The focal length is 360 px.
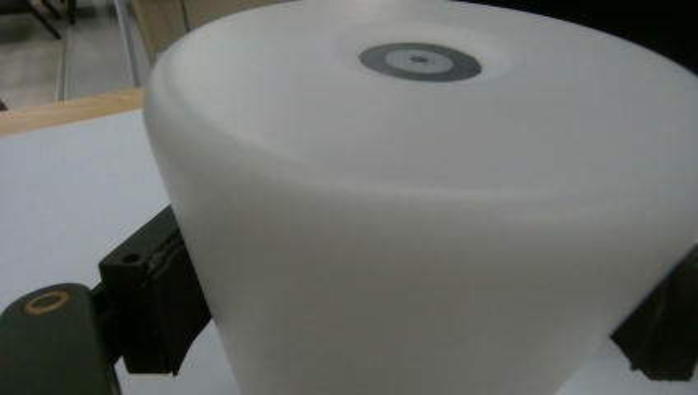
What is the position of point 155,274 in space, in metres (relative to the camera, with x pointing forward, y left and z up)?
(0.067, 0.037, -0.014)

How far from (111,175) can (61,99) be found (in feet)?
6.519

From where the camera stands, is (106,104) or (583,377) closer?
(583,377)

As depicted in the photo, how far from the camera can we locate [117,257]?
0.218 ft

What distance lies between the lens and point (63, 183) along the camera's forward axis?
0.219m

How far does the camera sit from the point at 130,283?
2.57 inches

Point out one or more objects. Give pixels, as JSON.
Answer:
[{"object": "cylinder", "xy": [427, 204]}]

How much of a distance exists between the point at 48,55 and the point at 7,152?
2.591m

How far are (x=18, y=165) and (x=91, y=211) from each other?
8.2 centimetres

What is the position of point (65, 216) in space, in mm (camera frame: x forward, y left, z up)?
(198, 159, -10)

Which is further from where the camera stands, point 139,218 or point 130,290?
point 139,218

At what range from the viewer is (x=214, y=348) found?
0.144 meters

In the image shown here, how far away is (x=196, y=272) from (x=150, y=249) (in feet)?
0.034

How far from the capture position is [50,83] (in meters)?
1.848

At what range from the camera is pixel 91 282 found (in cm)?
16.6

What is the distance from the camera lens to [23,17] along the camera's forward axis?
259.3 cm

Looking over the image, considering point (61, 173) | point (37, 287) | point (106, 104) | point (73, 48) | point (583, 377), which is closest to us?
point (583, 377)

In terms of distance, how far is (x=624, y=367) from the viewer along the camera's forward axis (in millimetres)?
142
